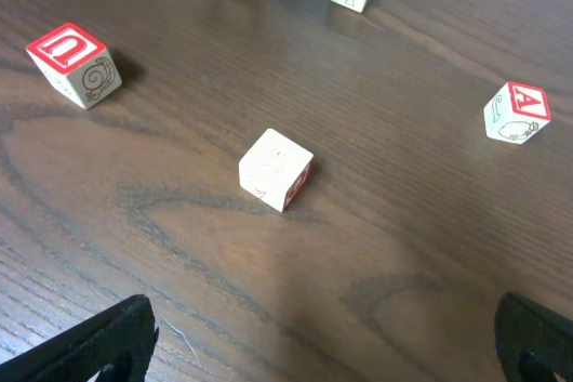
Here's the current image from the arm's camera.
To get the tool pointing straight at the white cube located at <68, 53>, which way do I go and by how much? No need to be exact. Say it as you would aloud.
Left: one hundred forty-one millimetres, up: sixty-two millimetres

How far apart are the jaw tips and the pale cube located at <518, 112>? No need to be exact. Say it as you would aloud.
Two hundred nineteen millimetres

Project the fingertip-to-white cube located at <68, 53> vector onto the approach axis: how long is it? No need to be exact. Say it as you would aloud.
One hundred thirty-seven millimetres

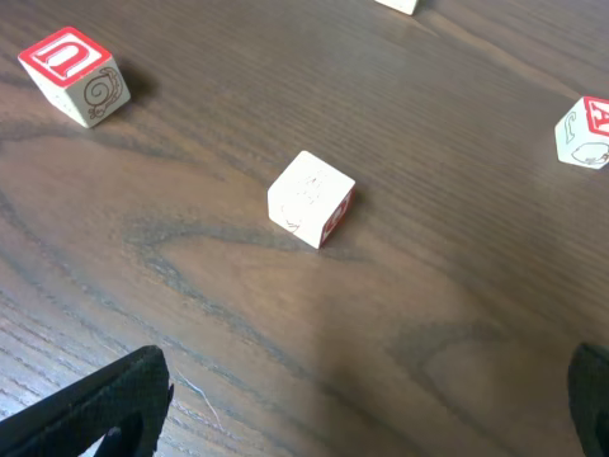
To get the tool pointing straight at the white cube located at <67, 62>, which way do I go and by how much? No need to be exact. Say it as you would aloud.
Left: one hundred forty-one millimetres, up: sixty-two millimetres

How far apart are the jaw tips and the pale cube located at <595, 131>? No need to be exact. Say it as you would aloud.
Two hundred nineteen millimetres

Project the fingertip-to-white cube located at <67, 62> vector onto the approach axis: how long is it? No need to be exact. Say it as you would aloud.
One hundred thirty-seven millimetres

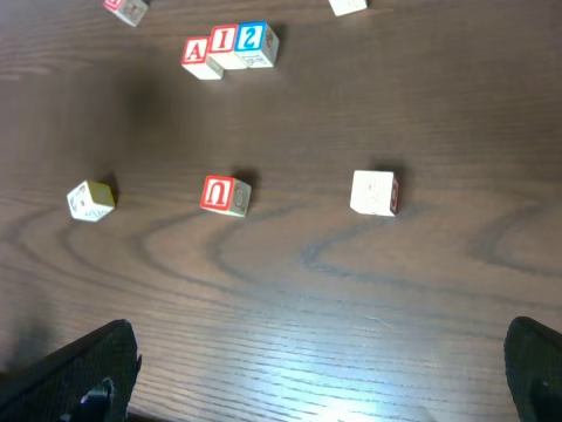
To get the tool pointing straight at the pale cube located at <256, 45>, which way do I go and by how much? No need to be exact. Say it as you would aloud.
Left: fifty-five millimetres, up: sixty-four millimetres

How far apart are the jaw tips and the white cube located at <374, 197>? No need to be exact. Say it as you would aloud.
One hundred ninety-eight millimetres

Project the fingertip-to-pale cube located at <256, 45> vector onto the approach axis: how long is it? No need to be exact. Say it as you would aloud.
Three hundred five millimetres

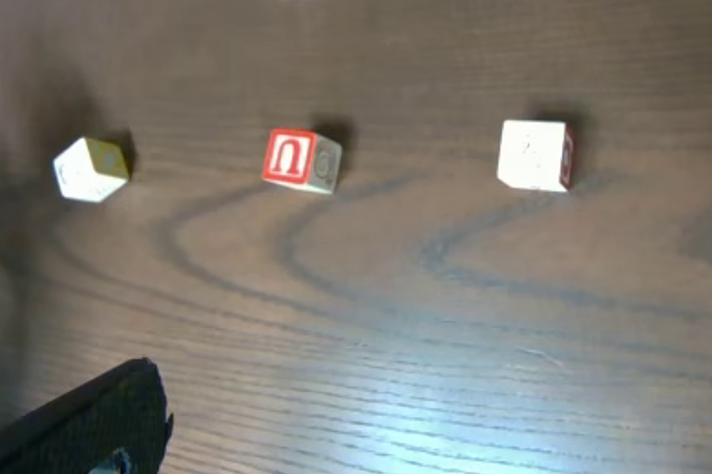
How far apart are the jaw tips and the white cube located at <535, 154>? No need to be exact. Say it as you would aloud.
One hundred ninety-eight millimetres

